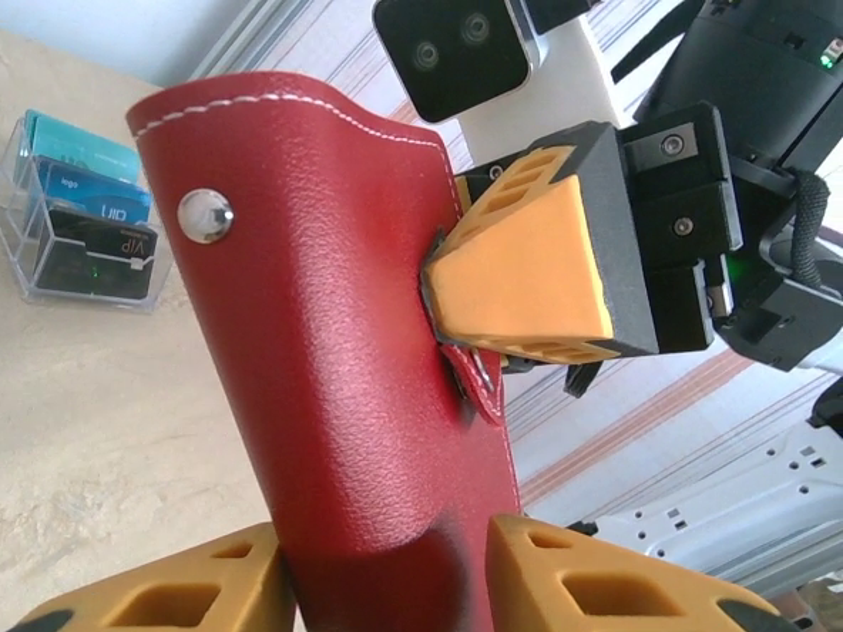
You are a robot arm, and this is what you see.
Suppose the wrist-camera picture is spun 180 degrees. Of the red leather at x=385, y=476 or the teal credit card at x=53, y=138, which ends up closer to the image's top?
Answer: the red leather
Would the NumPy slice img[:, :img.shape[1] // 2] include the teal credit card at x=53, y=138?
Answer: yes
Would it be a mistake to say the teal credit card at x=53, y=138 is farther from the camera than the red leather?
Answer: no
Scanning sideways across the image, starting from which edge, right or left, would the teal credit card at x=53, y=138 turn up sooner?
Answer: left
Suppose a depth sensor read the red leather as exactly as far away as the teal credit card at x=53, y=138, and the reading for the teal credit card at x=53, y=138 was accurate. Was the reading for the red leather too high or too low?
Answer: too high
